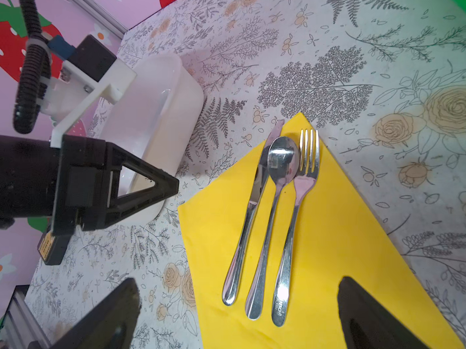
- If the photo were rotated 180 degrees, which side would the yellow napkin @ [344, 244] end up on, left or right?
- Left.
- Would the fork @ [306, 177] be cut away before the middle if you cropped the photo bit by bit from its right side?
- Yes.
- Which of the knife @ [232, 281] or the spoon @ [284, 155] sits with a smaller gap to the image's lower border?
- The knife.
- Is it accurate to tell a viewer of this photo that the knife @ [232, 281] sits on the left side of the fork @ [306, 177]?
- Yes.
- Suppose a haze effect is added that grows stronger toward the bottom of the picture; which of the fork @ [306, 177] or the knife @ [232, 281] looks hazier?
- The knife.
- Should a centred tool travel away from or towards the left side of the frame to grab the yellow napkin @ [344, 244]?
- Away from.
